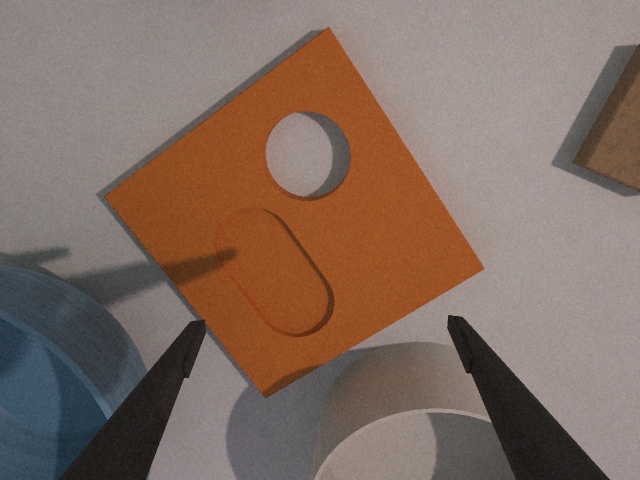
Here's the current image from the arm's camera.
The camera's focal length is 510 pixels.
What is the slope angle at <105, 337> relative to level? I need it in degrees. About 79 deg
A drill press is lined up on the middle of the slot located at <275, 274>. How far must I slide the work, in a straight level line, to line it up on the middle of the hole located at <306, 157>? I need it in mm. About 56 mm
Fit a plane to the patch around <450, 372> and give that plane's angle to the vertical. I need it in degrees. About 1 deg
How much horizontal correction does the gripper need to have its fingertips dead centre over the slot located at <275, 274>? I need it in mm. About 34 mm
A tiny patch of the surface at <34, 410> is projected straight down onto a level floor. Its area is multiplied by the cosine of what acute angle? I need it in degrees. About 0 deg
